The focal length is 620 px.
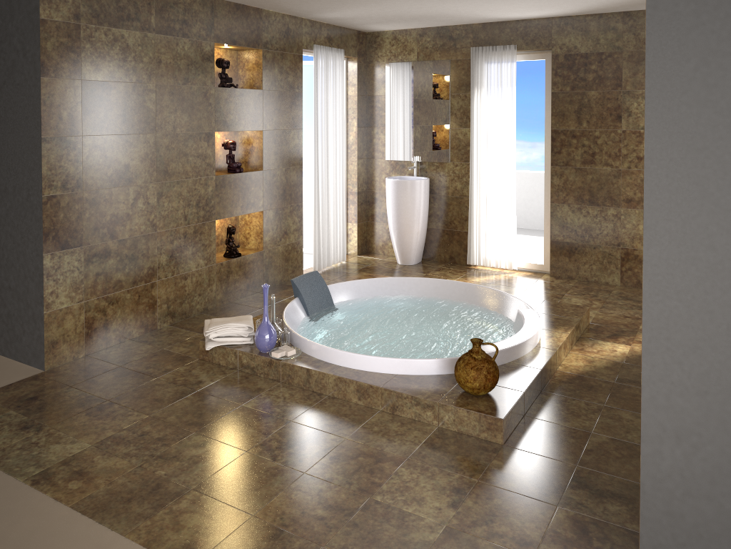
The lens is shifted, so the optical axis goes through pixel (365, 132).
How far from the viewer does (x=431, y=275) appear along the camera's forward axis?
237 inches

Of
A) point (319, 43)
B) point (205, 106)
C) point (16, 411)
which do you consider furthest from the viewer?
point (319, 43)

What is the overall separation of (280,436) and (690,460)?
1.83 metres

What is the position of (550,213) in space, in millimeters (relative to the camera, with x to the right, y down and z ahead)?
(1789, 781, 5958)

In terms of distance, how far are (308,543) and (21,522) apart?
1119 millimetres

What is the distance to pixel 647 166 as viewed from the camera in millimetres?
2003

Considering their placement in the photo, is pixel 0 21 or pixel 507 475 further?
pixel 0 21

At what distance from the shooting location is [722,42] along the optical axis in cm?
189

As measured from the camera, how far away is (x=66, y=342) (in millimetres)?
3886

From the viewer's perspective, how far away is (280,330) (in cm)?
389

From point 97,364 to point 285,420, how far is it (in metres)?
1.45

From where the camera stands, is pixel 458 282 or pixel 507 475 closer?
pixel 507 475

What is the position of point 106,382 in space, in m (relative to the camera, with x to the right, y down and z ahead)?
(-1.51, 1.46, 3.60)

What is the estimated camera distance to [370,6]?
209 inches

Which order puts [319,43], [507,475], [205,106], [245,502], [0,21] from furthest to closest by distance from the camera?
[319,43], [205,106], [0,21], [507,475], [245,502]

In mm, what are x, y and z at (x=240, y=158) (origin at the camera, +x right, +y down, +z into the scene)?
(-1132, 235, 5605)

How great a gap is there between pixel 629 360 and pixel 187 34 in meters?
3.83

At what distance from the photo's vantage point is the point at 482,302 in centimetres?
479

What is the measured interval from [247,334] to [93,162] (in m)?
1.50

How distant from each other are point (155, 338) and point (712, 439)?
3.53 metres

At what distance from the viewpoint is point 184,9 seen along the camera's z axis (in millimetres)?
4672

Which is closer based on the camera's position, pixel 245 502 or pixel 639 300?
pixel 245 502

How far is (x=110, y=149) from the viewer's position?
4.14 m
